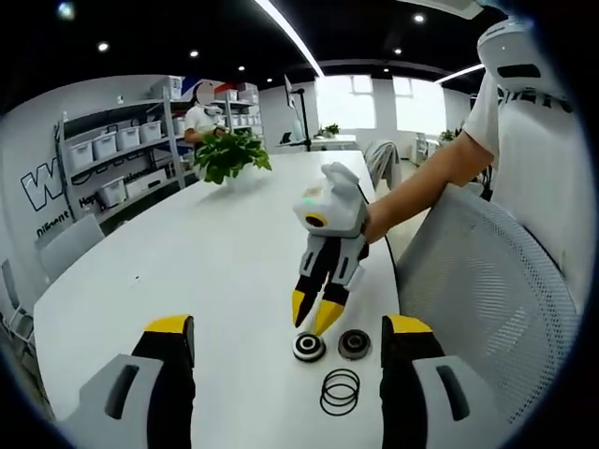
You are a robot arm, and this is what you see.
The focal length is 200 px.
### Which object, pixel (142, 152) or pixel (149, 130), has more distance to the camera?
pixel (142, 152)

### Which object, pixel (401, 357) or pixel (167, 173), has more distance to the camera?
pixel (167, 173)

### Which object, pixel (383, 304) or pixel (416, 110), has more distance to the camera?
pixel (416, 110)

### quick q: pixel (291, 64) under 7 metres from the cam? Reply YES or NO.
YES

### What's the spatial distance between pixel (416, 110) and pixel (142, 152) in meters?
6.3

